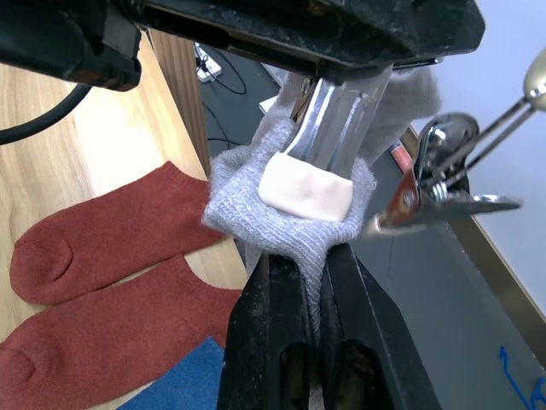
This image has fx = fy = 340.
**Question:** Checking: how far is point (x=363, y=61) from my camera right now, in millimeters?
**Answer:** 70 mm.

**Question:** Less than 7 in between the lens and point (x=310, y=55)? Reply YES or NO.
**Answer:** YES.

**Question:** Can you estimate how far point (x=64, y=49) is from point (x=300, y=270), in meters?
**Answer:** 0.061 m.

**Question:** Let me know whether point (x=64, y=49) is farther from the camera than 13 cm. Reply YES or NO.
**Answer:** NO.

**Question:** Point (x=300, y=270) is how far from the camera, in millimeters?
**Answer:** 70 mm.

